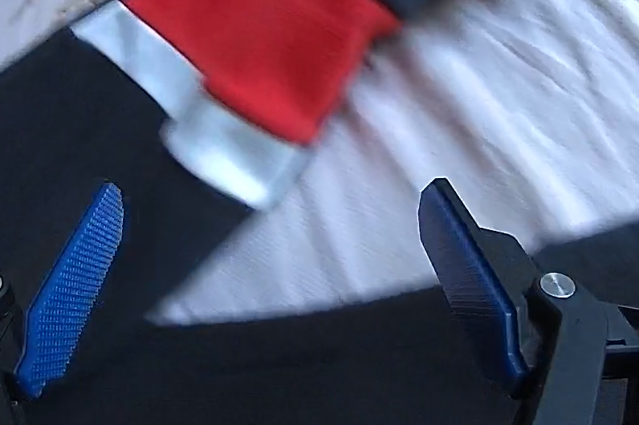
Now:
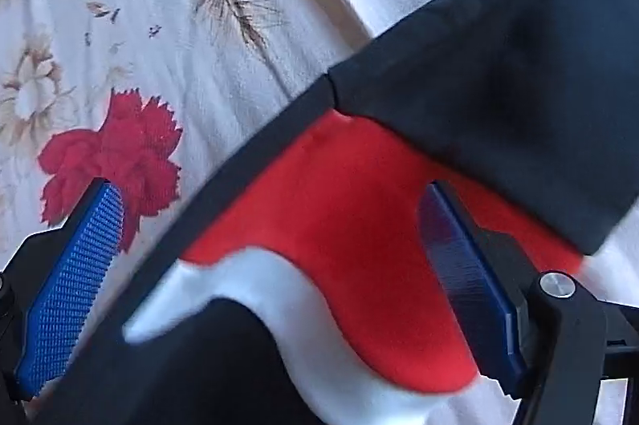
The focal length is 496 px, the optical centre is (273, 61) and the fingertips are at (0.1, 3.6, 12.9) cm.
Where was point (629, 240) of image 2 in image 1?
[475, 55]
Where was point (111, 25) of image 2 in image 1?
out of view
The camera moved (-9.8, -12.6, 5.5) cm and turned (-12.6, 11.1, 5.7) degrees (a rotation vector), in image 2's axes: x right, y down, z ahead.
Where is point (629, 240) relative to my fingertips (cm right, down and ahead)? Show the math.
Same point in image 1: (475, 55)
Lens distortion: too large to triangulate
Depth by eye ≈ 15.3 cm
Right of the camera ≈ 14.5 cm
Down from the camera ≈ 7.3 cm
From the fingertips = (right, down, depth) - fingertips = (14.5, 7.3, 15.3) - (0.1, 3.6, 12.9) = (14.4, 3.7, 2.4) cm
Is that point where the fingertips would close? no
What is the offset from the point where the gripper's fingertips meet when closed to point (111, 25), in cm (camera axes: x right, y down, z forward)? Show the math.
Same point in image 1: out of view, so can't triangulate
Depth by eye ≈ 28.3 cm
Right of the camera ≈ -9.6 cm
Down from the camera ≈ -2.2 cm
From the fingertips = (right, down, depth) - fingertips = (-9.6, -2.2, 28.3) - (0.1, 3.6, 12.9) = (-9.7, -5.8, 15.4) cm
Is that point where the fingertips would close? no
